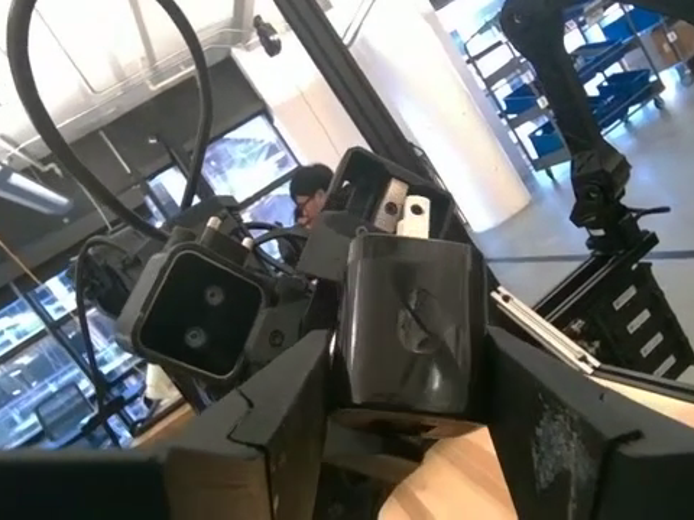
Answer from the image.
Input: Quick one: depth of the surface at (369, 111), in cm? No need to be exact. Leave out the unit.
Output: 58
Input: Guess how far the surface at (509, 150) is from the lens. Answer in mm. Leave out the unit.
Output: 4477
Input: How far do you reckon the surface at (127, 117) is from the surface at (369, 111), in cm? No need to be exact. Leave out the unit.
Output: 439
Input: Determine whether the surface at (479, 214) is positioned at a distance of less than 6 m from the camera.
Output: yes
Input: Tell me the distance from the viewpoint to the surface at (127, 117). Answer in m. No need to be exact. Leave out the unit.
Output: 4.33
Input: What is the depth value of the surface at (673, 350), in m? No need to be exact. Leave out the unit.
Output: 0.66
